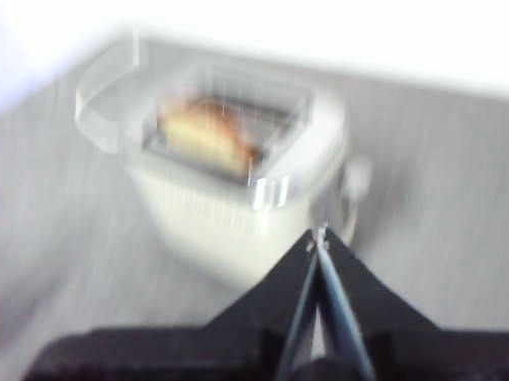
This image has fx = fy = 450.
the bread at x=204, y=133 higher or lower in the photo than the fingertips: Higher.
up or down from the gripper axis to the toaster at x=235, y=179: Down.
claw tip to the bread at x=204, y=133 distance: 0.358 metres.
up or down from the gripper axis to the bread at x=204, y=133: Down.
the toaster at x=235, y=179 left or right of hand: Left.
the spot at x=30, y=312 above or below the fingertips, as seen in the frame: Below.
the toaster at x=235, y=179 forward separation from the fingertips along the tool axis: 0.294 metres.
